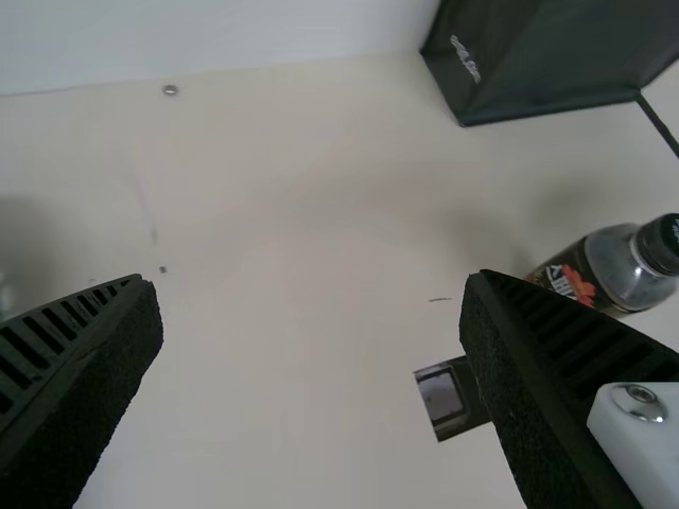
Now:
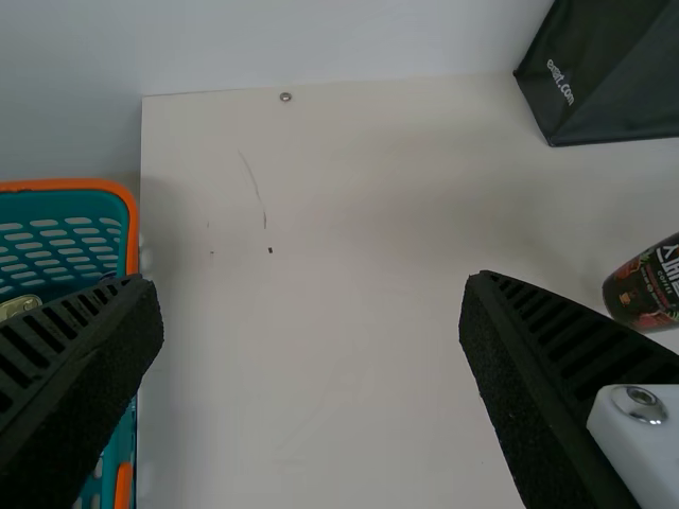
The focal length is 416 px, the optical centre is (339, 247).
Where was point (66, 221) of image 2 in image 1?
out of view
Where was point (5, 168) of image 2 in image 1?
out of view
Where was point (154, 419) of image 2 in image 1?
hidden
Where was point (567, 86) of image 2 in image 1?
[472, 63]
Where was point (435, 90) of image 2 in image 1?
[339, 74]
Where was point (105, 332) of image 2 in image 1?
on the gripper
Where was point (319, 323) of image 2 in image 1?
[226, 348]
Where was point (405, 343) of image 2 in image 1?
[324, 356]
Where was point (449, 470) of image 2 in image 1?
[380, 489]
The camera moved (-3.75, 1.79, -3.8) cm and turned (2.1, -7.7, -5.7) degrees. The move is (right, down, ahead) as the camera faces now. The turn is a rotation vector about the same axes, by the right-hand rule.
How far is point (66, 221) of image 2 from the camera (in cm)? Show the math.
Same point in image 1: out of view, so can't triangulate
Estimated depth ≈ 42.0 cm
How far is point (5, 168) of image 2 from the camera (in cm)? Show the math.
Same point in image 1: out of view, so can't triangulate
Estimated depth ≈ 54.9 cm
